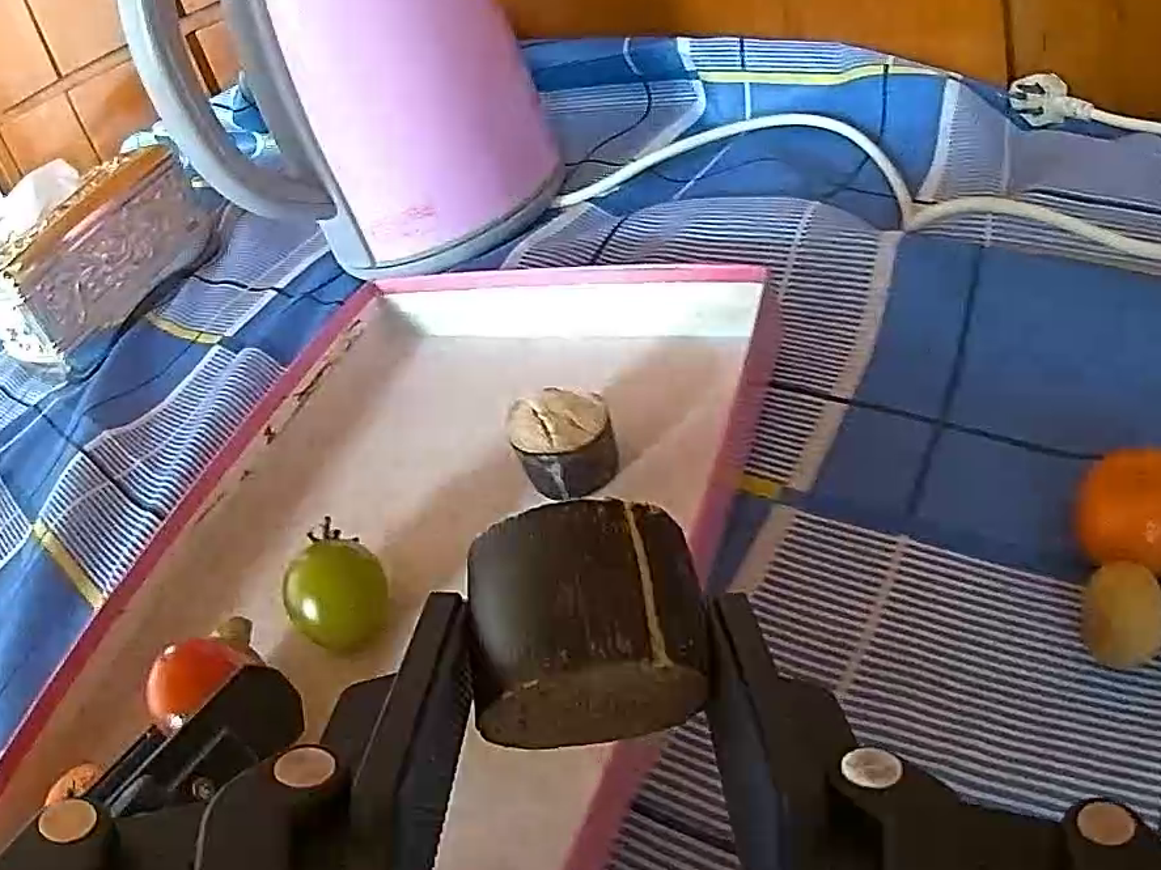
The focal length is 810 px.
Operator: State whether the blue checked cloth at pixel <1062, 325> lies to the right or left of the dark cut chunk as seen in the image.
Robot: right
Operator: To be placed on the blue checked cloth at pixel <1062, 325>, does the dark cut chunk have to go down or up in the frame?
Robot: up
Operator: If the gripper picked up the dark cut chunk, would it bring it closer to the camera or farther from the camera to place it at the blue checked cloth at pixel <1062, 325>?
Robot: farther
Operator: Is the dark cut chunk too wide for a parallel gripper with a 55 mm stroke?
Robot: no
